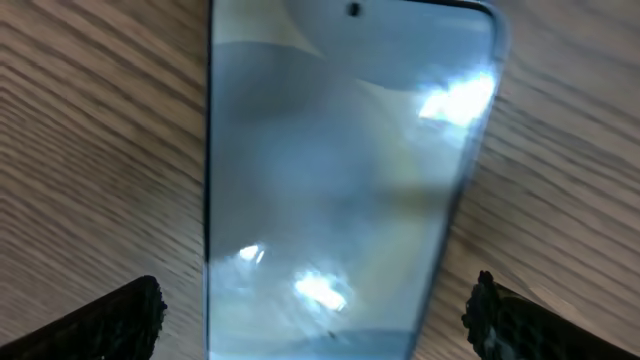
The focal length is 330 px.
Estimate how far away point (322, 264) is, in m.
0.106
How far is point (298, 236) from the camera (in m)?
0.104
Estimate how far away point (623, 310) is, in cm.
11.3
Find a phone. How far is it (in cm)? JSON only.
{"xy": [340, 180], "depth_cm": 9.7}
